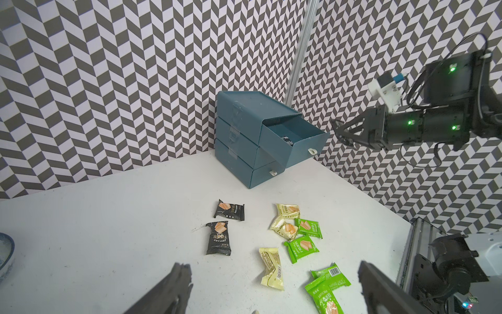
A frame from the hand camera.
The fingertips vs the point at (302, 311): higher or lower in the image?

In the image, the fingertips appear higher than the point at (302, 311).

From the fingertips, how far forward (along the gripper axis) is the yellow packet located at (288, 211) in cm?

The yellow packet located at (288, 211): 35.2 cm.

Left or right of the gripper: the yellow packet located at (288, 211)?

Looks like right.

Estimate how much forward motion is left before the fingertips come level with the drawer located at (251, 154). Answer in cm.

Roughly 41.2 cm ahead of the tips.

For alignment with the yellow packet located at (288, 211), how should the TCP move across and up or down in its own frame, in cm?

Move 7.7 cm right and 26.5 cm down.

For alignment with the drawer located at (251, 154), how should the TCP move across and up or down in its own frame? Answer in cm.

In the gripper frame, pointing the fingers straight at the drawer located at (251, 154) calls for a shift of 3.2 cm left and 11.8 cm down.

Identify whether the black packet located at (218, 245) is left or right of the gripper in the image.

For the black packet located at (218, 245), it's left.

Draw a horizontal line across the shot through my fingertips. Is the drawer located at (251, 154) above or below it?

The drawer located at (251, 154) appears above the fingertips in the shot.

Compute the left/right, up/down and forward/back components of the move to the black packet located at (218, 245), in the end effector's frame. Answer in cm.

You'd move 10.0 cm left, 24.1 cm down and 21.4 cm forward.

